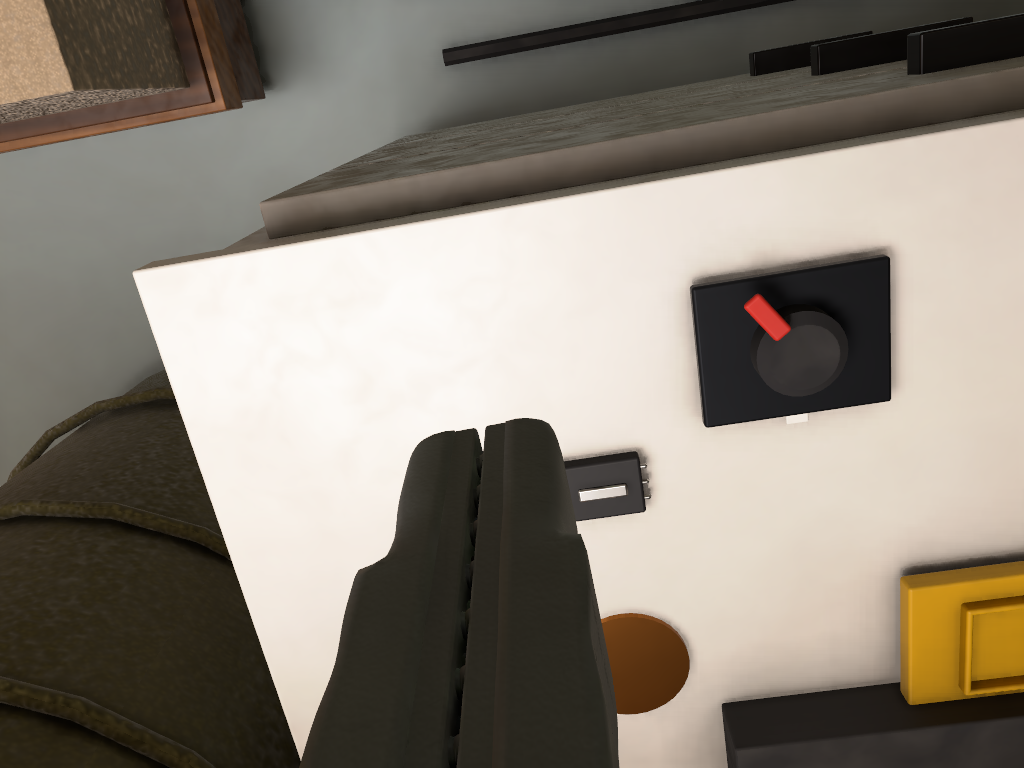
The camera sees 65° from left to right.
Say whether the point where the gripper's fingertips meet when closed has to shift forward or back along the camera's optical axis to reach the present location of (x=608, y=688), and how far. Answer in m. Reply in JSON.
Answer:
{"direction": "back", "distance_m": 0.056}

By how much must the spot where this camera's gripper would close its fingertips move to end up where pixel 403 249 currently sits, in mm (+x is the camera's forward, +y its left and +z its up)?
(273, 54, 78)

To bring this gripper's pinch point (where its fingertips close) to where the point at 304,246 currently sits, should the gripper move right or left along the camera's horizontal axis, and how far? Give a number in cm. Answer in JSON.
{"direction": "left", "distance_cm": 10.6}

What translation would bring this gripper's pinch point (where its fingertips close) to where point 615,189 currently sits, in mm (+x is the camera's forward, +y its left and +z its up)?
(260, -55, 106)

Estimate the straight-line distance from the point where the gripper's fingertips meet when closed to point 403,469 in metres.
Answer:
0.327

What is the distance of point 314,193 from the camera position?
0.514m

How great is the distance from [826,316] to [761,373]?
1.65 inches

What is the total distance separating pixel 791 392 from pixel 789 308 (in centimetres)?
4.3

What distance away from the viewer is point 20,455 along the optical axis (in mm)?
1373

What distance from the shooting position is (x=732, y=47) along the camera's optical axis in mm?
1119

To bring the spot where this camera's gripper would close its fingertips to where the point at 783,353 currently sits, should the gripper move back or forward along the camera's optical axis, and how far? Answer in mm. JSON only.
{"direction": "forward", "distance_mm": 257}

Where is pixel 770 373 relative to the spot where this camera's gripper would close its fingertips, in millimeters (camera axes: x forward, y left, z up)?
(262, -134, 13)

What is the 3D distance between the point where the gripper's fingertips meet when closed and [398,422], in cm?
31.4

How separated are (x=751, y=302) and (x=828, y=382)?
6.4cm

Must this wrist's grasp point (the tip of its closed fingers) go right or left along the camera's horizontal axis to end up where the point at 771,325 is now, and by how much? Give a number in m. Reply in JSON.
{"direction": "right", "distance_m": 0.129}

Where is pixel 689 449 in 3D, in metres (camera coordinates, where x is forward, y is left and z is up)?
(0.456, -0.101, -0.037)

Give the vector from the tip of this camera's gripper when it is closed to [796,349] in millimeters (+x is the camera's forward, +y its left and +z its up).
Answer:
(256, -145, 25)

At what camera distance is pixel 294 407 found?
45.2 cm

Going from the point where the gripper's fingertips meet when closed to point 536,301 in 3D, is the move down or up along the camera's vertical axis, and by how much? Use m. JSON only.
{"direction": "up", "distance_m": 0.052}

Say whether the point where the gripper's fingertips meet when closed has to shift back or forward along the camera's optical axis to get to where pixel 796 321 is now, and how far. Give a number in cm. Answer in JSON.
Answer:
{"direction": "forward", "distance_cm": 25.3}
